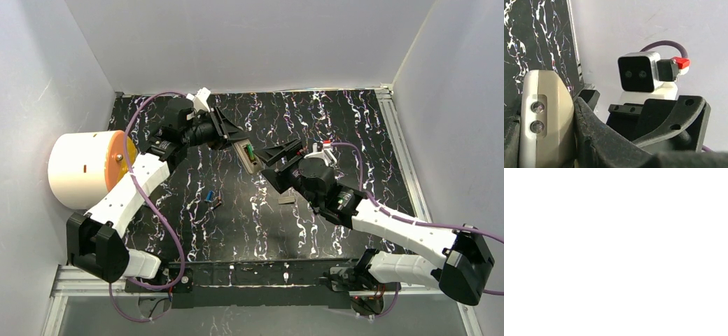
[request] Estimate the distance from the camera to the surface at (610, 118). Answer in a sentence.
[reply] The surface at (610, 118) sits 31.8 centimeters from the camera.
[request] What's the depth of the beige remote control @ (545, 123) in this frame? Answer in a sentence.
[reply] The scene depth at the beige remote control @ (545, 123) is 10.3 centimeters.
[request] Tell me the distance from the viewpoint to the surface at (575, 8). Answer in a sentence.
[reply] From the viewpoint of this photo, the surface at (575, 8) is 78.2 centimeters away.
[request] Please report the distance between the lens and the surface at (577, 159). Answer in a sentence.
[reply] By my estimate, the surface at (577, 159) is 10.4 centimeters from the camera.
